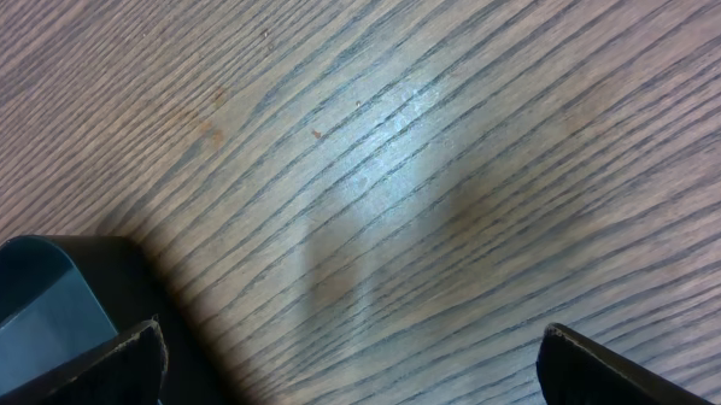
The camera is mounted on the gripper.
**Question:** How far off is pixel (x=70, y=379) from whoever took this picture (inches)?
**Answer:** 2.5in

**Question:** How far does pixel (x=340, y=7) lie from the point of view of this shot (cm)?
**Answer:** 16.4cm

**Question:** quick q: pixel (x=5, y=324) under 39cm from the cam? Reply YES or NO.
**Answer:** YES

